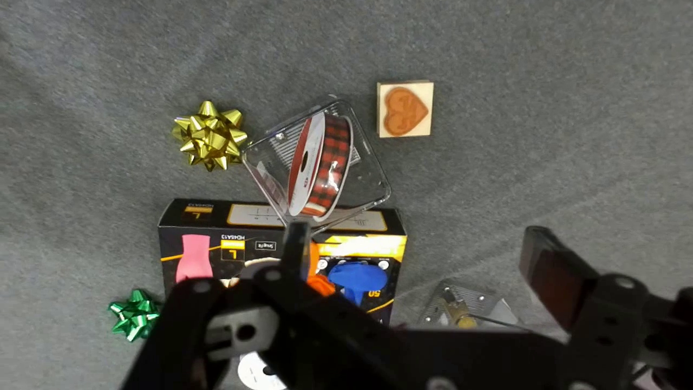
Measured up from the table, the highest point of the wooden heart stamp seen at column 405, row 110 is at 24 millimetres.
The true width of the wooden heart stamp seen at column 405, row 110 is 40 millimetres.
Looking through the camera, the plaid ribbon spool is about 307 millimetres away.
